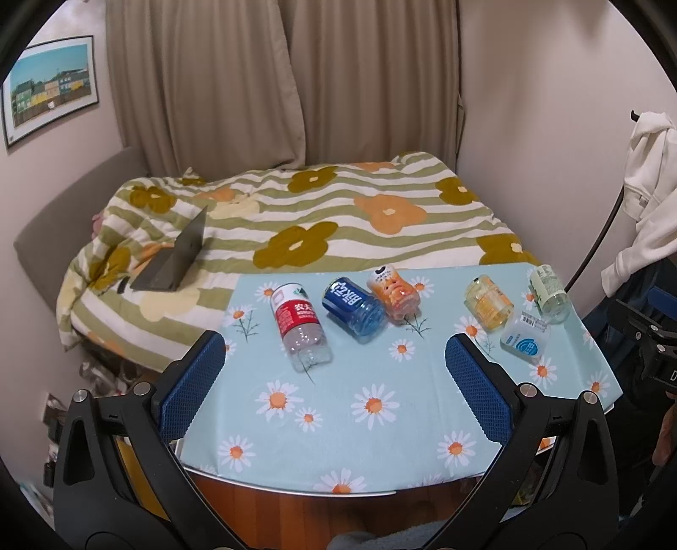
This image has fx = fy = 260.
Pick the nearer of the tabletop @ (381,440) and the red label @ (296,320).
tabletop
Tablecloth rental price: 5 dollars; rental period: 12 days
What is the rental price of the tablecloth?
5 dollars
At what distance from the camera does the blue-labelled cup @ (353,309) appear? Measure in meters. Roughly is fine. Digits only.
0.38
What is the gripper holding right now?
Nothing
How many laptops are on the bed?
There is one laptop on the bed.
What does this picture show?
A bedroom with a flower-patterned bed and, in front of it, a table with a daisy-print cloth holding several clear plastic bottles and containers, seen between two open gripper fingers.
